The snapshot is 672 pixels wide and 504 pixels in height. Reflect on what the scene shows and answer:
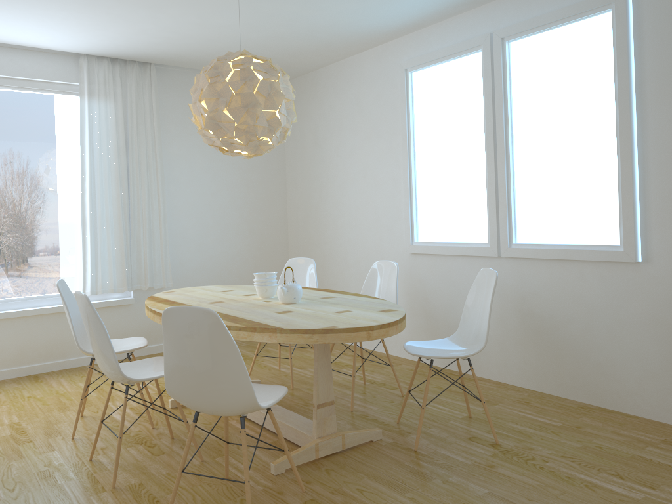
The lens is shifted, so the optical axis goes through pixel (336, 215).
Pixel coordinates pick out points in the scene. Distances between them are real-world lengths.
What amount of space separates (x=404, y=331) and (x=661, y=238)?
225 centimetres

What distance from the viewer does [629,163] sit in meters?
3.32

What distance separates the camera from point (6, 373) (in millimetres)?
4690

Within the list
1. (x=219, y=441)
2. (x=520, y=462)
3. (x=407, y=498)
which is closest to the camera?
(x=407, y=498)

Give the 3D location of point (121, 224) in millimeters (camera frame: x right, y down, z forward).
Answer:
(-1902, 78, 5156)

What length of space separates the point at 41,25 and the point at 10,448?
2.92 m

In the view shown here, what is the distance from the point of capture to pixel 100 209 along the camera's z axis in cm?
507

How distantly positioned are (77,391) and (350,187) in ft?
9.28

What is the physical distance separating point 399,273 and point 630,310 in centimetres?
195

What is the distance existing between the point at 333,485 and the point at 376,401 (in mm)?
1198

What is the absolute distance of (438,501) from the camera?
2454mm

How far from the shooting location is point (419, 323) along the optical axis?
477cm

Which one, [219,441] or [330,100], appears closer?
[219,441]

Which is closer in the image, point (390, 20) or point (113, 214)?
point (390, 20)

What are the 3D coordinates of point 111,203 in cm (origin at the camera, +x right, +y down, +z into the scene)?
(-199, -10, 514)

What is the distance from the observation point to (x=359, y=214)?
5.35m

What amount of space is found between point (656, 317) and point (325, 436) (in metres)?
1.97

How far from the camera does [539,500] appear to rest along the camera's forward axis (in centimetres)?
244

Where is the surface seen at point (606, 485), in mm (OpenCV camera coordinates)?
(1185, 1184, 2548)

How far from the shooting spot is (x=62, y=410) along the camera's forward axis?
3847mm

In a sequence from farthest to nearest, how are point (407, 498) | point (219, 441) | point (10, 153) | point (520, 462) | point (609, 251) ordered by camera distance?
1. point (10, 153)
2. point (609, 251)
3. point (219, 441)
4. point (520, 462)
5. point (407, 498)

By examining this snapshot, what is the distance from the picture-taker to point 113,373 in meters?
2.76

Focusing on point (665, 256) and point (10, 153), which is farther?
point (10, 153)
